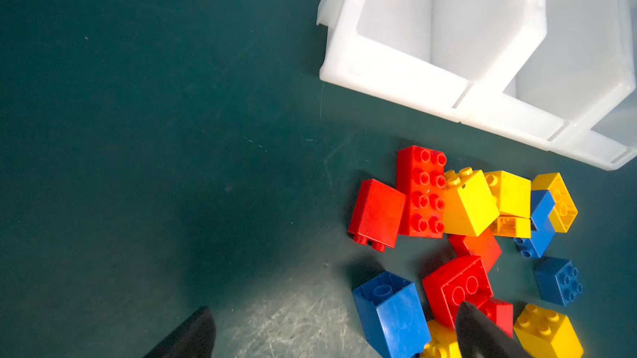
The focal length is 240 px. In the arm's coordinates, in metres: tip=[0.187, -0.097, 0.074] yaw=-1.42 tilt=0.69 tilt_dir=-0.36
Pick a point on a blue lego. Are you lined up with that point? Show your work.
Blue lego: at (388, 303)
Spot straight below the gripper: (290, 266)
Gap right in the picture ~ 0.054 m
Gap up in the picture ~ -0.019 m
Picture right, in the arm's axes = (cos(yaw), sin(yaw)) = (cos(-1.42), sin(-1.42)) = (0.150, -0.989)
Picture up, in the arm's axes = (-sin(yaw), cos(yaw)) = (0.989, 0.150)
Move = gap right * picture right + gap up * picture up = 0.054 * (0.150, -0.989) + (-0.019) * (0.989, 0.150) = (-0.011, -0.056) m
Goal = tip + move = (0.187, -0.097) + (-0.011, -0.056) = (0.176, -0.153) m
Distance to move = sqrt((-0.011)**2 + (-0.056)**2) = 0.057 m
Lined up (within 0.02 m)? 0.057 >= 0.02, so no
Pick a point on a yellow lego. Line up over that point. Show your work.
Yellow lego: at (470, 213)
Spot straight below the gripper: (290, 266)
Gap right in the picture ~ 0.128 m
Gap up in the picture ~ 0.030 m
Picture right, in the arm's axes = (cos(yaw), sin(yaw)) = (cos(-1.42), sin(-1.42)) = (0.150, -0.989)
Picture up, in the arm's axes = (-sin(yaw), cos(yaw)) = (0.989, 0.150)
Move = gap right * picture right + gap up * picture up = 0.128 * (0.150, -0.989) + 0.030 * (0.989, 0.150) = (0.049, -0.122) m
Goal = tip + move = (0.187, -0.097) + (0.049, -0.122) = (0.236, -0.219) m
Distance to move = sqrt(0.049**2 + (-0.122)**2) = 0.131 m
Lined up before moving (within 0.02 m)? 0.131 >= 0.02, so no
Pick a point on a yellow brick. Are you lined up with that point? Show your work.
Yellow brick: at (549, 181)
Spot straight below the gripper: (290, 266)
Gap right in the picture ~ 0.256 m
Gap up in the picture ~ 0.056 m
Picture right, in the arm's axes = (cos(yaw), sin(yaw)) = (cos(-1.42), sin(-1.42)) = (0.150, -0.989)
Picture up, in the arm's axes = (-sin(yaw), cos(yaw)) = (0.989, 0.150)
Move = gap right * picture right + gap up * picture up = 0.256 * (0.150, -0.989) + 0.056 * (0.989, 0.150) = (0.094, -0.245) m
Goal = tip + move = (0.187, -0.097) + (0.094, -0.245) = (0.281, -0.342) m
Distance to move = sqrt(0.094**2 + (-0.245)**2) = 0.262 m
Lined up (within 0.02 m)? 0.262 >= 0.02, so no
